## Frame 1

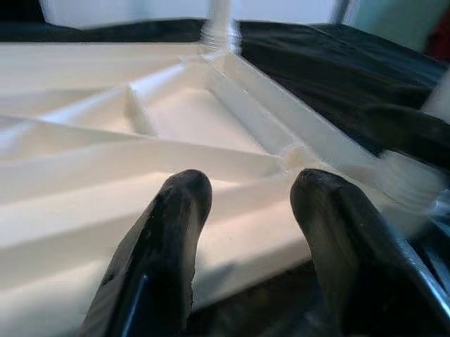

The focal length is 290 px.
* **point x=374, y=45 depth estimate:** 32.0 in.
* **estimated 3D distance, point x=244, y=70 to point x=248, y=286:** 10.2 in.
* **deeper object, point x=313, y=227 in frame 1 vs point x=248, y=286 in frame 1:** Point x=248, y=286 in frame 1.
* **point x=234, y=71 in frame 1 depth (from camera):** 14.4 in.
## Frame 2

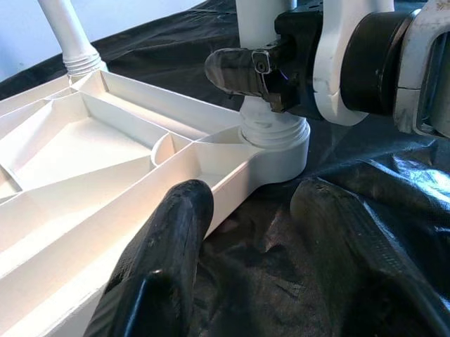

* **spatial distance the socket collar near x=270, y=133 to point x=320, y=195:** 4.5 in.
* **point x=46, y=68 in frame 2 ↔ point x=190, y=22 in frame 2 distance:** 11.7 in.
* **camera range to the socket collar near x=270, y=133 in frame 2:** 7.7 in.
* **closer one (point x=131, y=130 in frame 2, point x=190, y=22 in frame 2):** Point x=131, y=130 in frame 2.
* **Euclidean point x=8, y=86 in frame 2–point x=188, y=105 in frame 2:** 14.9 in.
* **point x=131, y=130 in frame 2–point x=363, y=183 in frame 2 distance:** 8.5 in.
